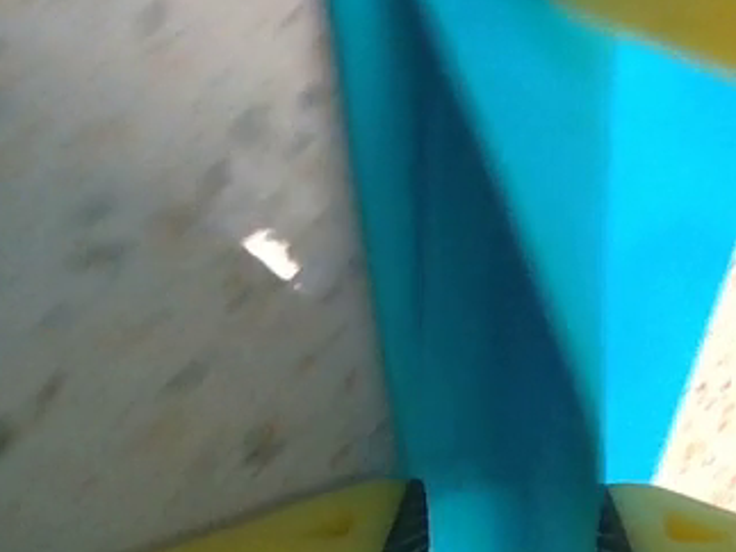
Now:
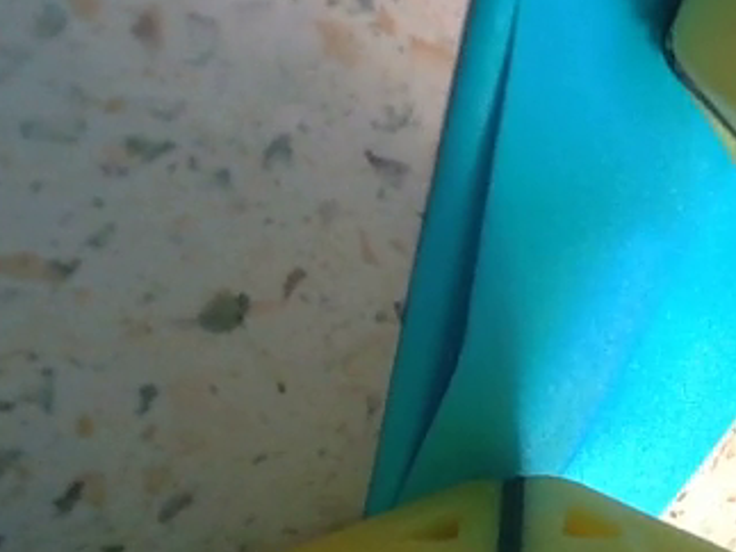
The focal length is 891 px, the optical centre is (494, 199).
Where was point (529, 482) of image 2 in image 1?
on the gripper
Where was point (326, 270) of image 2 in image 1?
[84, 368]
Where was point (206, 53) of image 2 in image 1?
out of view
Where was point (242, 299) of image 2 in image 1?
[0, 426]
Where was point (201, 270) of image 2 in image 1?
out of view
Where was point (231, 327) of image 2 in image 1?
out of view
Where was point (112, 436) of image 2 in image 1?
out of view
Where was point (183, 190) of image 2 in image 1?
out of view
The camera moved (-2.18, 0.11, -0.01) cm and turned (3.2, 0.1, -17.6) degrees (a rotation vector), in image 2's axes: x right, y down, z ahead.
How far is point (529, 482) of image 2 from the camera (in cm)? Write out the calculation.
In image 1: it moves with the camera, so can't triangulate
Depth ≈ 8.6 cm
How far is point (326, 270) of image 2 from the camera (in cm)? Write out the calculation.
In image 1: (84, 368)
Lens distortion: small
With the camera's turn undone = (84, 368) rotated by (-3.2, -0.1, 17.6) degrees = (39, 285)
Disparity in x = 39 - 326 = -287 px
Pixels from centre = 39 - 494 = -455 px
Depth = (focal length · move right - pixels from centre · move ahead) / disparity = (891 · (-2.18) - (-455) · (-0.01)) / (-287) = (-1942.38 - 4.55) / (-287) = -1946.93 / (-287) = 6.8 cm
